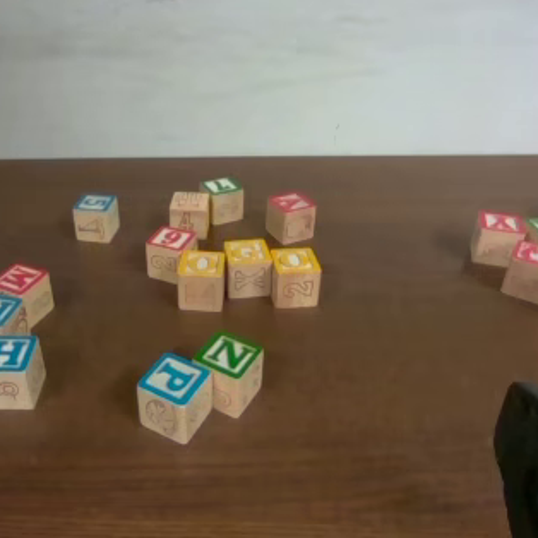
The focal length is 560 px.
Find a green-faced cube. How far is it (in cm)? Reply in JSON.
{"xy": [230, 355], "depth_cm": 30.9}
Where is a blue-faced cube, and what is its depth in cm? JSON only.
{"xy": [177, 382], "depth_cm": 29.2}
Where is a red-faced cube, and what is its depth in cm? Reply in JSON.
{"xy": [535, 266], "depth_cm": 37.8}
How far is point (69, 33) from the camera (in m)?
0.561
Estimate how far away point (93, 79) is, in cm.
58.4
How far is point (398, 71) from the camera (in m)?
0.571
